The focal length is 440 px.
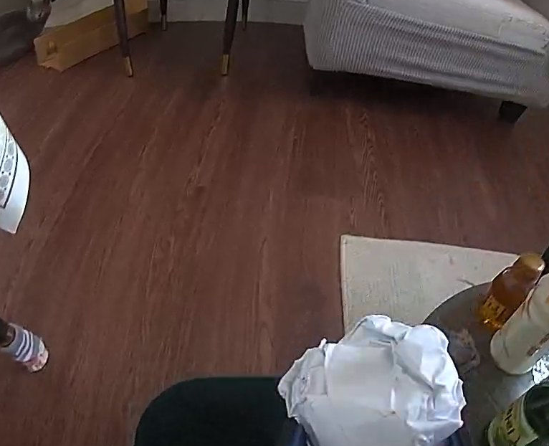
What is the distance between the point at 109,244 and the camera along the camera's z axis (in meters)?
0.780

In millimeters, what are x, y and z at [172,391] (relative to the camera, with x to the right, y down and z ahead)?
(-80, 119, 305)

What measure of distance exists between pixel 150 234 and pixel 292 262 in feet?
0.886

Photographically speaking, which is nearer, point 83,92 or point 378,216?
point 378,216

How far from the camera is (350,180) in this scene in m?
0.916

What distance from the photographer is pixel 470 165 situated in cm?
99.2

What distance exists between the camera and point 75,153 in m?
0.980

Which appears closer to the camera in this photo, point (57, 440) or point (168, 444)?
point (168, 444)

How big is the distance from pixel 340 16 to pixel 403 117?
333 millimetres

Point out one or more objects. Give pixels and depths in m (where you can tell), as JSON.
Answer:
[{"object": "dark green bin", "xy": [184, 442]}, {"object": "white ball", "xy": [378, 414], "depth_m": 0.098}]

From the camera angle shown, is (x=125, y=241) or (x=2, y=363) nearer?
(x=2, y=363)

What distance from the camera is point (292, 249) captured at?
77.6 centimetres

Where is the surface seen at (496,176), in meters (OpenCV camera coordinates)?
(0.527, -0.134, 0.976)

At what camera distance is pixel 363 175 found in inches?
36.62

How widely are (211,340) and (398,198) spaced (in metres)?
0.479

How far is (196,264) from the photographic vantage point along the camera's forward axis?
29.47 inches

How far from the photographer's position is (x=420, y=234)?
81.5cm

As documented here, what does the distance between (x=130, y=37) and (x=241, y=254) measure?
1127mm
